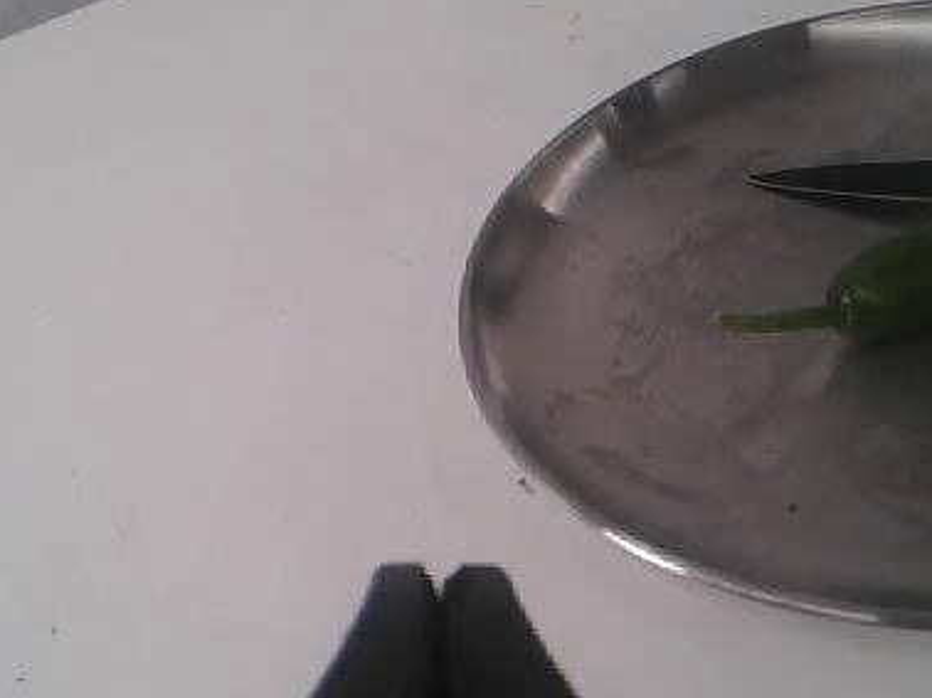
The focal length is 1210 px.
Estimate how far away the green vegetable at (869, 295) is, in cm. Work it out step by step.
Real size ≈ 2.1 cm
Opposite edges: (853, 257), (890, 341)
Apparent size = √((890 - 853)² + (341 - 257)²) = 92 px
Distance = focal length × real size / apparent size = 1210 × 2.1 / 92 = 27.6 cm
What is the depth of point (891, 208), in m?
0.347
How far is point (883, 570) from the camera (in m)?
0.248
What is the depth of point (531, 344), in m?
0.333
